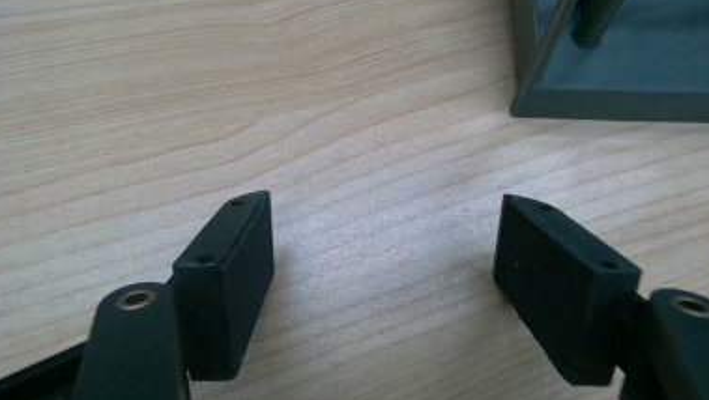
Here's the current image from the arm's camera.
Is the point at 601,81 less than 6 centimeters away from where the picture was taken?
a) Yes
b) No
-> b) No
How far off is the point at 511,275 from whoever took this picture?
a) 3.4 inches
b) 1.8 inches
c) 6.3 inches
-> a) 3.4 inches
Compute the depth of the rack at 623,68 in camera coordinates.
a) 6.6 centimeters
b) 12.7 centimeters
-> b) 12.7 centimeters
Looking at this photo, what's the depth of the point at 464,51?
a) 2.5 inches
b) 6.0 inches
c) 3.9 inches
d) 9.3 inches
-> b) 6.0 inches
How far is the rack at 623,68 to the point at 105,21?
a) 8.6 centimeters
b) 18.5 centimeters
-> b) 18.5 centimeters
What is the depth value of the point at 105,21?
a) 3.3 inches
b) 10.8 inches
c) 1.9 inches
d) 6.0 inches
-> d) 6.0 inches
